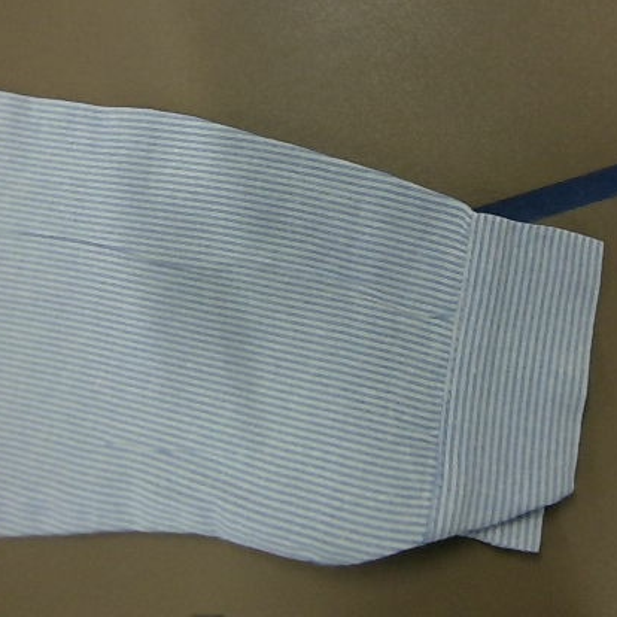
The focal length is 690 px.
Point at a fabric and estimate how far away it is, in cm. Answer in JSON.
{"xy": [166, 322], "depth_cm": 23.8}
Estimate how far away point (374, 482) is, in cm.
22.0
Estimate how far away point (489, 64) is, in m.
0.237
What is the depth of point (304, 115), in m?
0.244
